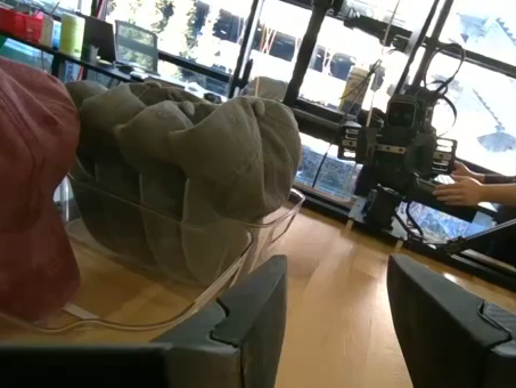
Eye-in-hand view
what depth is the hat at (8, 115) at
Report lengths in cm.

It's 25.7 centimeters away.

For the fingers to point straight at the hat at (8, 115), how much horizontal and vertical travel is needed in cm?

That's 22.1 centimeters to the left and 3.0 centimeters up.

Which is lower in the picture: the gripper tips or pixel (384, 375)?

In the picture, pixel (384, 375) appears lower than the gripper tips.

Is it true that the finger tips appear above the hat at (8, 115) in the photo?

No.

